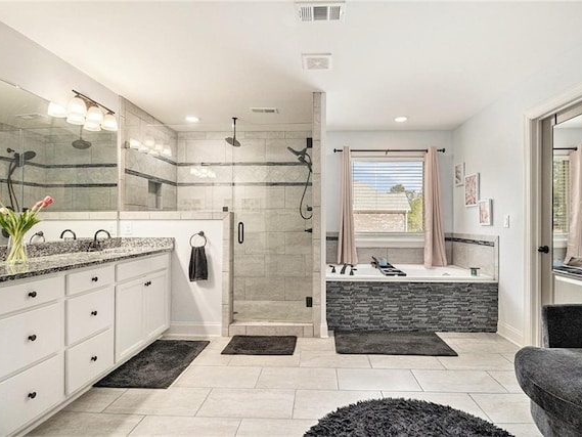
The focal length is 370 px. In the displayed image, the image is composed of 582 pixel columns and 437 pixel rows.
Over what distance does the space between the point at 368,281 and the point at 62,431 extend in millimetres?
2696

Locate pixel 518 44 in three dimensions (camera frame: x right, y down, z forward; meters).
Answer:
(1.60, -1.22, 2.54)

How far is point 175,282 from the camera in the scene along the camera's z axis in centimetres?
363

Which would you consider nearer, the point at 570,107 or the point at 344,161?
the point at 570,107

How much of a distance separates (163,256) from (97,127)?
1297mm

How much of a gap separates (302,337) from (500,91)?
303 centimetres

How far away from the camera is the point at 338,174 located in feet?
16.3

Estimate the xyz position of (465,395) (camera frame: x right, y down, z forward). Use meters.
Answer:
(1.11, 1.12, 2.31)

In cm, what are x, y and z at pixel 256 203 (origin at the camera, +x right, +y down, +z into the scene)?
(-39, -17, 415)

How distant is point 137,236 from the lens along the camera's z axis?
3648mm

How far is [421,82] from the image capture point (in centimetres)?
328

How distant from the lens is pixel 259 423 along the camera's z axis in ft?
6.65

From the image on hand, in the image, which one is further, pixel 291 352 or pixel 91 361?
pixel 291 352

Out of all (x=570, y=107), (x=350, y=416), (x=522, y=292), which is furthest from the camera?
(x=522, y=292)

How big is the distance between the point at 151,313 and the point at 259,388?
4.19ft

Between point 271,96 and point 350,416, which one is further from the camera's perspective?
point 271,96

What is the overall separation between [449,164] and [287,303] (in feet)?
9.43

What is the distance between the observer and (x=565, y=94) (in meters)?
2.65

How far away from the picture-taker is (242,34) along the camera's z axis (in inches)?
98.2

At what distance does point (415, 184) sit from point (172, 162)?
10.4 ft

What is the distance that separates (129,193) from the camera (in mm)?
3834

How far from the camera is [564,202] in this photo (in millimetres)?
2807

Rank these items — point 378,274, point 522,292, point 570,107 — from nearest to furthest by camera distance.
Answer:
point 570,107, point 522,292, point 378,274
